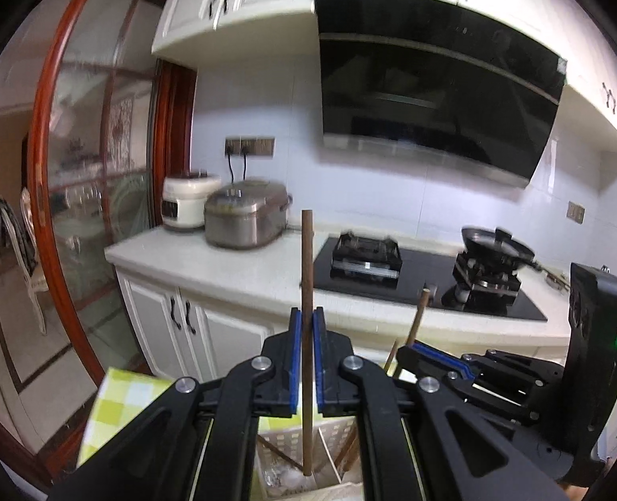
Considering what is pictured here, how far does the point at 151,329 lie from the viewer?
81.1 centimetres

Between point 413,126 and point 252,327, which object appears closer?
point 252,327

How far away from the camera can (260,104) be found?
976mm

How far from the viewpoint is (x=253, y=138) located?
1.038m

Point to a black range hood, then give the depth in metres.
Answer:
[436, 96], 0.619 metres

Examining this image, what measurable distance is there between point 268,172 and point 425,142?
0.682 m

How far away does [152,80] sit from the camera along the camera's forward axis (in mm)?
835

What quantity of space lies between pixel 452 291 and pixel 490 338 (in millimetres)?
201

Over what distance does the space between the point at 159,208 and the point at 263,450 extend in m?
1.255

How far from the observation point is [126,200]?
0.947m

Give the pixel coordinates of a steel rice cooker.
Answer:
(247, 215)

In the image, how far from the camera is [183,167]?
3.693 feet

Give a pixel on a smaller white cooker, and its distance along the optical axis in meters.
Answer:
(187, 204), 0.868 meters

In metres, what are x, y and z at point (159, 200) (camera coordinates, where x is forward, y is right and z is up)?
(1.107, -0.782, 0.266)

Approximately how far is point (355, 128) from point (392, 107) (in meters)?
0.164

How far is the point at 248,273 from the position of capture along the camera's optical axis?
669mm

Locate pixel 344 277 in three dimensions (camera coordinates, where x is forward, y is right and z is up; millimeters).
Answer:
(678, 100, -74)

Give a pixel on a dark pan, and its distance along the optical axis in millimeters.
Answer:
(496,242), 671 millimeters

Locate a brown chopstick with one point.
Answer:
(307, 295)

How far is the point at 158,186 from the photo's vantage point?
1.086m

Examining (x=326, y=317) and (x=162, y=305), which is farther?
(x=162, y=305)

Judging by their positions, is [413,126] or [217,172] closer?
[413,126]

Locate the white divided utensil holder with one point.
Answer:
[332,451]
